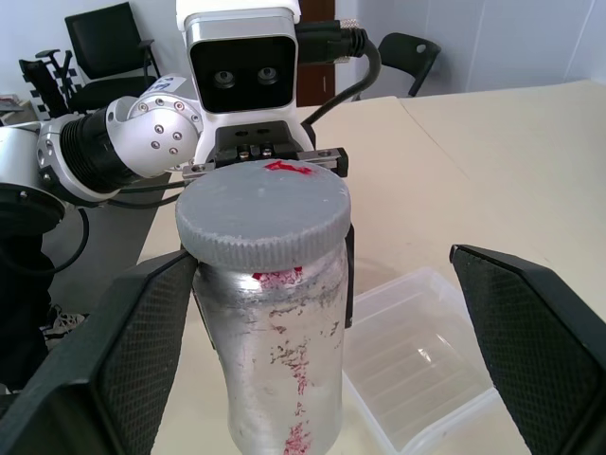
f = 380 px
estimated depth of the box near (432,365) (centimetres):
27.8
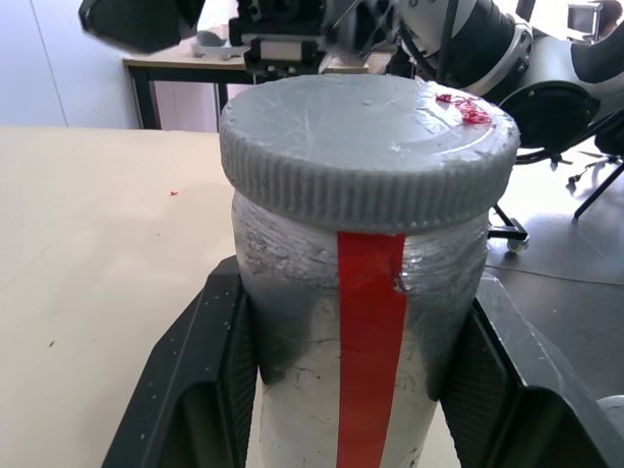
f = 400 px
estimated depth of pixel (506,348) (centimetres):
6.1
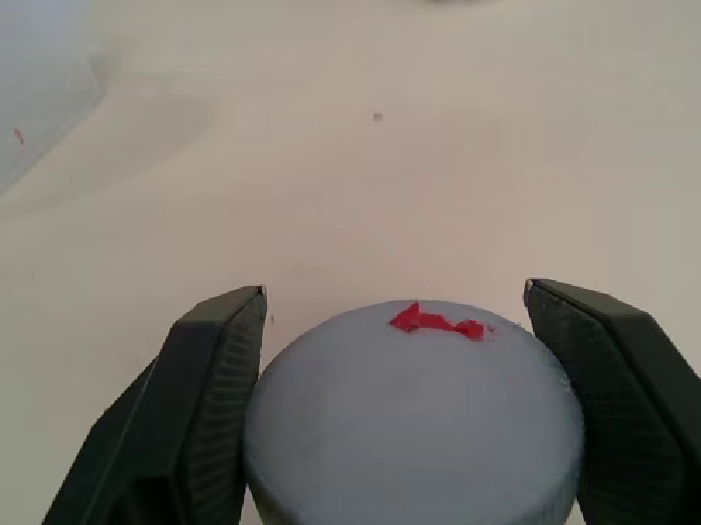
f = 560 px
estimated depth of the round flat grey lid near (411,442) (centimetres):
6.9
